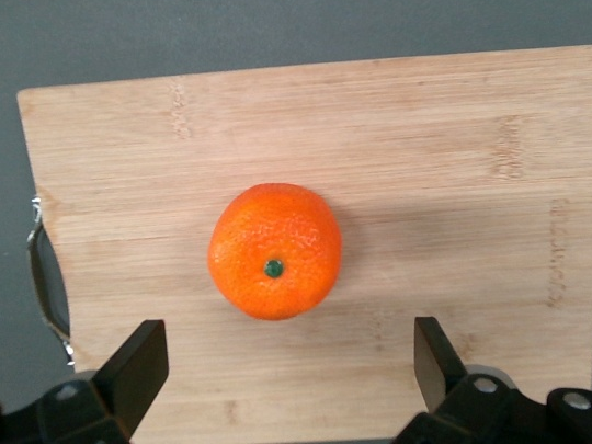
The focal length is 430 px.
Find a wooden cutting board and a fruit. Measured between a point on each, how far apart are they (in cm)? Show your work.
Wooden cutting board: at (458, 164), depth ≈ 24.1 cm
Fruit: at (275, 246), depth ≈ 19.7 cm
Gap in the image plane ≈ 10.7 cm
Depth gap = 24.1 - 19.7 = 4.4 cm
Straight-line distance = √(gap in the image plane² + depth gap²) = √(10.7² + 4.4²) = 11.6 cm
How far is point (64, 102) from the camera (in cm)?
23.8
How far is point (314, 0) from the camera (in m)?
0.238
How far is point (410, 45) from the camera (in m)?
0.242
